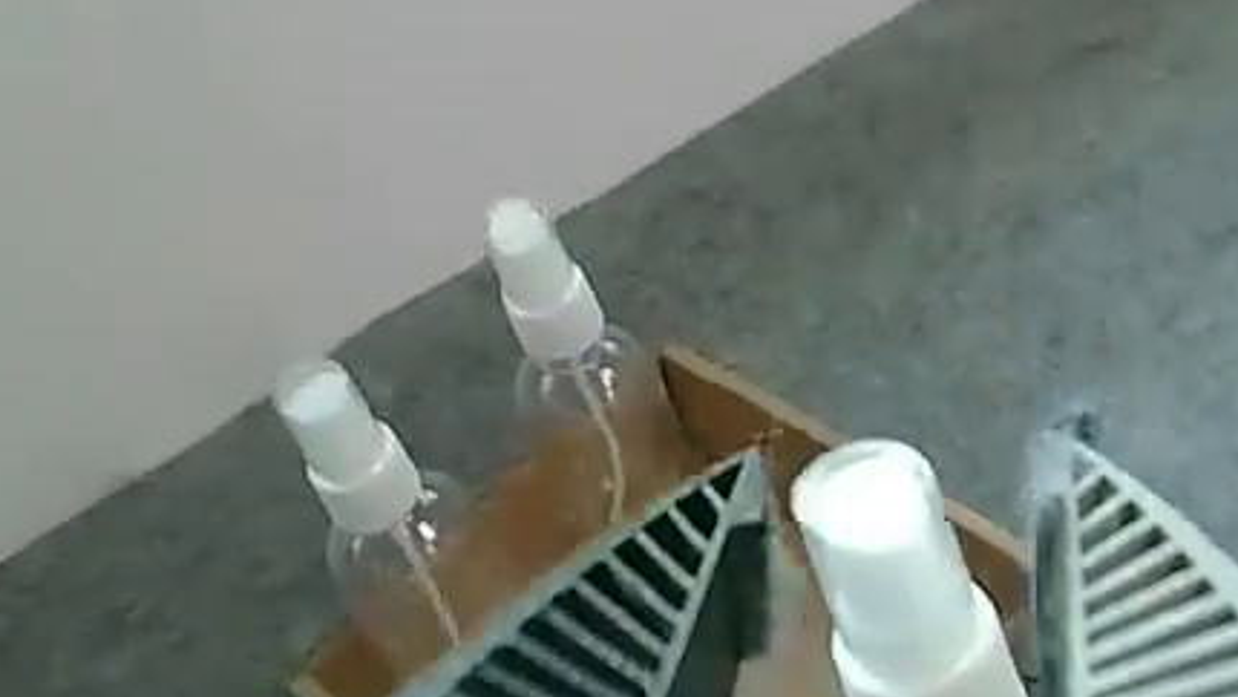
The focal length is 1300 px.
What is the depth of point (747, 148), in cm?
57.4
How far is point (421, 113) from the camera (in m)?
0.498
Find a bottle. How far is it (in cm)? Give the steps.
Pixel: (398, 519)
Edges: (331, 527), (460, 484)
Apparent size = sqrt((460 - 331)**2 + (527 - 484)**2) = 136 px
Real size ~ 3.4 cm
Depth = focal length * real size / apparent size = 1300 * 3.4 / 136 = 32.5 cm
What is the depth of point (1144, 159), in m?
0.522
